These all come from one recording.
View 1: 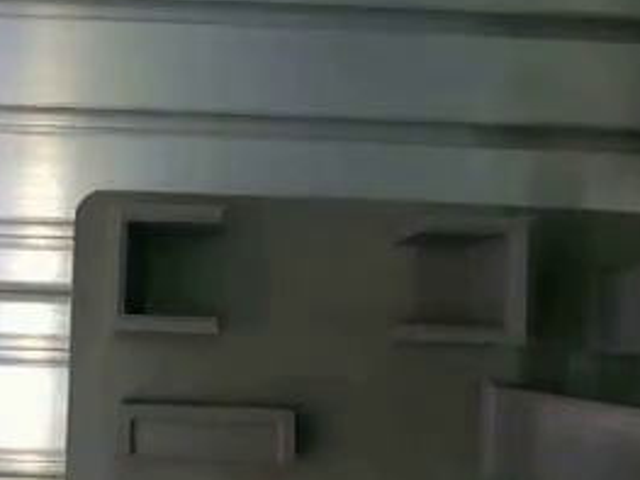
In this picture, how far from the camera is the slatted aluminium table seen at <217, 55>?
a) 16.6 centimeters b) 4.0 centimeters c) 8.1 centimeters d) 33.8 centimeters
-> d
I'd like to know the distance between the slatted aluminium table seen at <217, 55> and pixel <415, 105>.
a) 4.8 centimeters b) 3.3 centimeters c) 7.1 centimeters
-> c
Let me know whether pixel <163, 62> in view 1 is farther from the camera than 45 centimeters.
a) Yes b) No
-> b
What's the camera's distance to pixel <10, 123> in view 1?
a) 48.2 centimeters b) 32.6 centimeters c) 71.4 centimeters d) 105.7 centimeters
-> b
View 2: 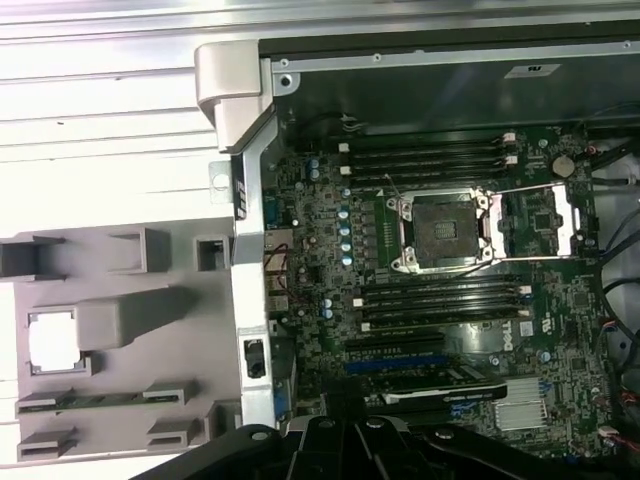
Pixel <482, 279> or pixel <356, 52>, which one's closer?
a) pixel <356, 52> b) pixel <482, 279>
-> a
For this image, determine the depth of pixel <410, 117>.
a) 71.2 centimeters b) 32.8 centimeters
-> b
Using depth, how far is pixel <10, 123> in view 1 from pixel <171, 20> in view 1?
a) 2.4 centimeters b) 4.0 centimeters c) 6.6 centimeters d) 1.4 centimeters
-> c
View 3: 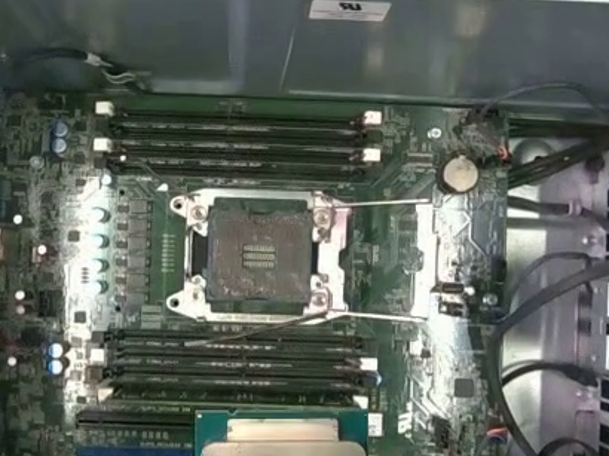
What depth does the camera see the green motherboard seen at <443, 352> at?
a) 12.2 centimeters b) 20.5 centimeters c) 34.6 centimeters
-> c
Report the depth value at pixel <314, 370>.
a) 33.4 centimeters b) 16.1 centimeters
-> a
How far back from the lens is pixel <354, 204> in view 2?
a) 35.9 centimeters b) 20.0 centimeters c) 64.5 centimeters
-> a
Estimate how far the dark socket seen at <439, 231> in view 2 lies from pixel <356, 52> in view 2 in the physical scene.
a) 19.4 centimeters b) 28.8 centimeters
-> a
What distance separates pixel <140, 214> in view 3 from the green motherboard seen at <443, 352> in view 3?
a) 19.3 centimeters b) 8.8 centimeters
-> a
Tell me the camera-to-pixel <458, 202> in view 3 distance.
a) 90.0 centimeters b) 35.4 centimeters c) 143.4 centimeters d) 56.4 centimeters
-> b
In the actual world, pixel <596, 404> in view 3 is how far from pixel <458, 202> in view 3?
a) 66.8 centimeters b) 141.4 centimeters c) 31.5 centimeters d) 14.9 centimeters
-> d
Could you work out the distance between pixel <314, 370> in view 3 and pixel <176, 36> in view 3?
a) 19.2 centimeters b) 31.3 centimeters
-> a
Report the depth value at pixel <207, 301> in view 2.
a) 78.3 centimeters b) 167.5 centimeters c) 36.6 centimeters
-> c
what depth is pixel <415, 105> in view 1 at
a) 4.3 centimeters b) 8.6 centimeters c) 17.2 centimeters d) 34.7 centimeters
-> d
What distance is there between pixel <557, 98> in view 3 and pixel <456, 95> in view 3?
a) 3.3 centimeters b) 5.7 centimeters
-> b
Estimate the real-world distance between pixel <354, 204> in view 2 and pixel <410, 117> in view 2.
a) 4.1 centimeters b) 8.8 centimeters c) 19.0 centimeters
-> b
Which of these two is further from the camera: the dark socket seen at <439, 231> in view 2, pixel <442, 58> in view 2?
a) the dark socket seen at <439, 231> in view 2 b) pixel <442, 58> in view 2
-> a
